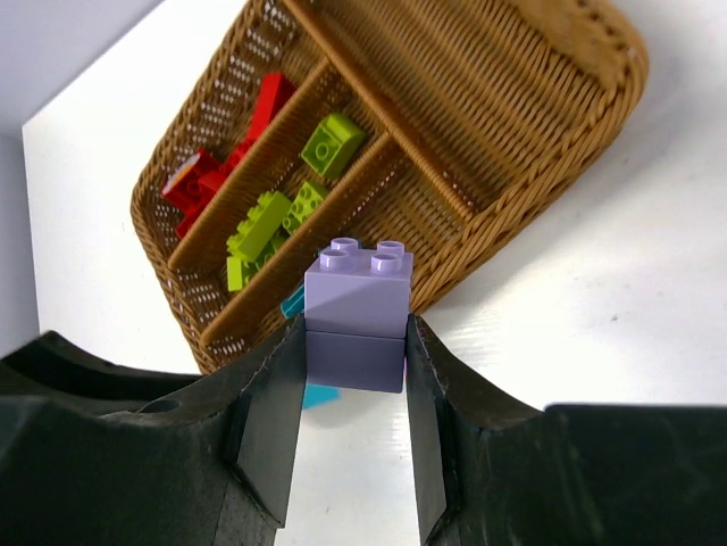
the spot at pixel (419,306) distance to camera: 30.3 centimetres
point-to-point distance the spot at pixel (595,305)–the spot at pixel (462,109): 16.7 centimetres
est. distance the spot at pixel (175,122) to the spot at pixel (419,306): 29.9 centimetres
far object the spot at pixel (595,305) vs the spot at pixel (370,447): the spot at pixel (370,447)
